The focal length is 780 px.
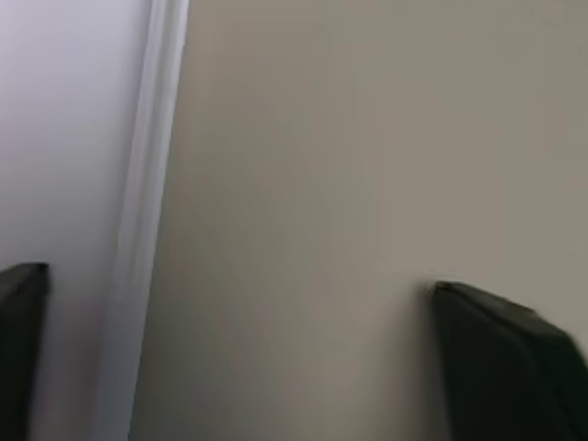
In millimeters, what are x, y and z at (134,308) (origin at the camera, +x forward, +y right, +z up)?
(115, -24, -13)

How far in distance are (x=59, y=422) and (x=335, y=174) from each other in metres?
0.056

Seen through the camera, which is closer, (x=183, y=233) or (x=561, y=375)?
(x=561, y=375)

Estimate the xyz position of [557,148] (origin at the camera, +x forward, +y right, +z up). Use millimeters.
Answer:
(128, 40, 11)

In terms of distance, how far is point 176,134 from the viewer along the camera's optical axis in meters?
0.122

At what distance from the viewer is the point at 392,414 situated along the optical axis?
11.5 centimetres

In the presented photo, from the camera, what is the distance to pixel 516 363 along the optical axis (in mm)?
99

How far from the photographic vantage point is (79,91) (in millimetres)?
124

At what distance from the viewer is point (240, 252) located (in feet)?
0.387

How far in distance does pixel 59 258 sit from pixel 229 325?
0.093 feet

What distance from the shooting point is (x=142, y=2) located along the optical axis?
0.424 feet

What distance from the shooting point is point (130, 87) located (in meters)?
0.124

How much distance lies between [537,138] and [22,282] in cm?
8.2

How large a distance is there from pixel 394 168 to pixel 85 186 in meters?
0.048

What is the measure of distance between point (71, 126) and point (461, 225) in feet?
0.206

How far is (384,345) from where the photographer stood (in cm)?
11.8

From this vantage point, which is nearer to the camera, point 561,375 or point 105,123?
point 561,375

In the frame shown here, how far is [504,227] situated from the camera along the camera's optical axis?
0.124 meters

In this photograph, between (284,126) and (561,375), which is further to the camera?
(284,126)

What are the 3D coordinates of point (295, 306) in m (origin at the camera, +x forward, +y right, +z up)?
(0.118, 0.000, -0.013)
